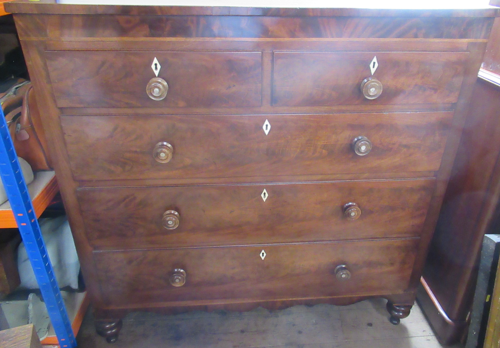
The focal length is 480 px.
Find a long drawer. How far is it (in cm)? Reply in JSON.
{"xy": [253, 144], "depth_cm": 129.5}
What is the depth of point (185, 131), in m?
1.260
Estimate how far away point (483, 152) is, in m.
1.428
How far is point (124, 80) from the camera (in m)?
1.187
